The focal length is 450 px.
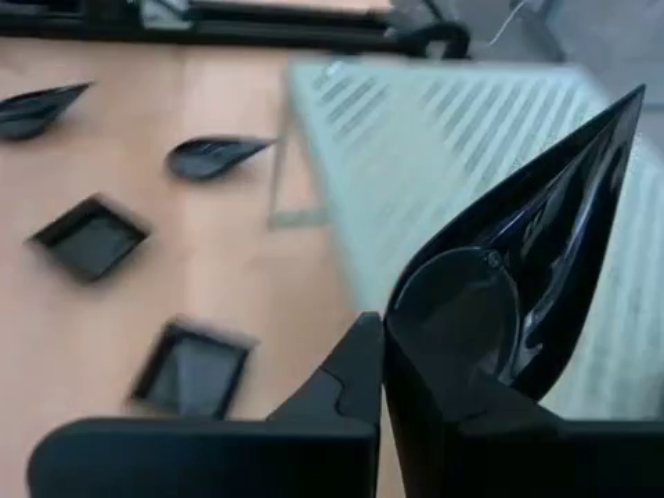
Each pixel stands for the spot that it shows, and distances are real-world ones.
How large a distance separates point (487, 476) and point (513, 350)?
7.6 cm

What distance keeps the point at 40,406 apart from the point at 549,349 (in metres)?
0.290

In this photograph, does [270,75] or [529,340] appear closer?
[529,340]

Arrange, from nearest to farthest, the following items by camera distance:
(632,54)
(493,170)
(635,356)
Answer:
(635,356) → (493,170) → (632,54)

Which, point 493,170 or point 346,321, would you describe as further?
point 346,321

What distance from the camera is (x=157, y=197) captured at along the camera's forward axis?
0.385m

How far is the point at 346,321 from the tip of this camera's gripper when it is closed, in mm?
241

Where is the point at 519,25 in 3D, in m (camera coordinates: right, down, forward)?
(1.151, -1.372, 2.736)

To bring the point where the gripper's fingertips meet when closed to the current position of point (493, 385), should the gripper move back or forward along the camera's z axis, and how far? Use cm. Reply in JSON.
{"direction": "back", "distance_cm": 4.1}

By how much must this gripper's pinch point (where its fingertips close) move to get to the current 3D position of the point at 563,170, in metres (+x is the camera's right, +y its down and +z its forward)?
(0.048, -0.039, 0.004)

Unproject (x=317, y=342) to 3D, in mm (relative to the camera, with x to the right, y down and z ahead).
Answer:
(-11, 69, 332)

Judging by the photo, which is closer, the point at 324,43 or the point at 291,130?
the point at 291,130

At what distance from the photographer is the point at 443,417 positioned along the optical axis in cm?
6.2

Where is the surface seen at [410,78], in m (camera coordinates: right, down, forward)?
(0.051, -0.111, 0.292)

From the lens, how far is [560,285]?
0.386 ft

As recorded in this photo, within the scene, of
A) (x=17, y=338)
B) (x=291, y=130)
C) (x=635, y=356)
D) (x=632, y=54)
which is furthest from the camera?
(x=632, y=54)

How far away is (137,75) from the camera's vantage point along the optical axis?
476mm

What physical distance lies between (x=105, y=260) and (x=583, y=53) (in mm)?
3097

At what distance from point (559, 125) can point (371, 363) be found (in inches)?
10.97

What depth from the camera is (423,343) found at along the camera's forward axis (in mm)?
85

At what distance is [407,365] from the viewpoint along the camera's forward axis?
0.258ft

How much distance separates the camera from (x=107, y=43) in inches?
19.68

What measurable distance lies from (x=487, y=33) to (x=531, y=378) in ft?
9.479

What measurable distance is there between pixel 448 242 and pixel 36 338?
0.970 ft

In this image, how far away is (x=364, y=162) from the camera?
0.236 meters

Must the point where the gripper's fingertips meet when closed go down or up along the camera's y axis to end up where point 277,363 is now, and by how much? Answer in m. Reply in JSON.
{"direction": "down", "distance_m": 0.061}

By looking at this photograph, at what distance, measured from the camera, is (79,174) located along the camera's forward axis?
1.257 ft
